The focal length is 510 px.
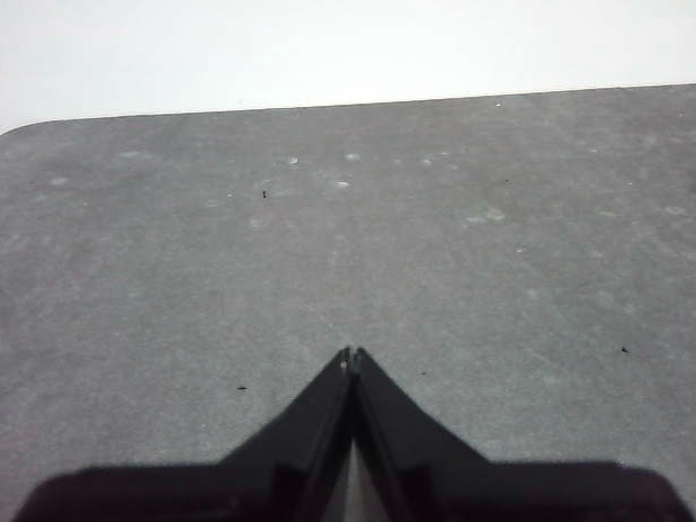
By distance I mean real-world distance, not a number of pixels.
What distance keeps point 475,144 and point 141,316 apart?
40.6cm

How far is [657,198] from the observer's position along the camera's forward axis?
0.455m

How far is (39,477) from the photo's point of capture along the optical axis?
0.239m

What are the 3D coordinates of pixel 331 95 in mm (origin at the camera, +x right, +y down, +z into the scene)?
(-23, -231, 711)

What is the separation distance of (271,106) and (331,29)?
0.128 m

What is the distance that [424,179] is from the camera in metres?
0.506

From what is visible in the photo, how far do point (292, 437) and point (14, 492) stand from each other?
0.713ft

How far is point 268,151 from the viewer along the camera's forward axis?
58.0 centimetres

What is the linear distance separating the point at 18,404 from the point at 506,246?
13.14 inches

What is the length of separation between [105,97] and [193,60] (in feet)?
0.423

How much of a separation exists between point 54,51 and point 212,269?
1.523ft

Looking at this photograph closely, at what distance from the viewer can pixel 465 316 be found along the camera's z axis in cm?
32.7

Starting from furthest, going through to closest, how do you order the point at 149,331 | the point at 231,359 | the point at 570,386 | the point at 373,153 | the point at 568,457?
1. the point at 373,153
2. the point at 149,331
3. the point at 231,359
4. the point at 570,386
5. the point at 568,457

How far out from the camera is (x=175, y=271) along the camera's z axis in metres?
0.380

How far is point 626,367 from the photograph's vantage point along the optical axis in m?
0.285

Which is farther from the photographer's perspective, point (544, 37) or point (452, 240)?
point (544, 37)

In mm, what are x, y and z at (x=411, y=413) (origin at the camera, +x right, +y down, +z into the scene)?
(12, 28, 95)

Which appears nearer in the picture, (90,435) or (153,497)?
(153,497)

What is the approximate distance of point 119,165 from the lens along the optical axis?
0.557 metres

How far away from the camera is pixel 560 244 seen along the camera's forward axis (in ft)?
1.300

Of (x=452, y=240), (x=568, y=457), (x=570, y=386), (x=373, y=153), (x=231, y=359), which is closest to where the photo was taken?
(x=568, y=457)

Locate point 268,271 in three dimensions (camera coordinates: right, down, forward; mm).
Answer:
(-58, 8, 376)

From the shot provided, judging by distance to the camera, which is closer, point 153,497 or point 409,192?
point 153,497
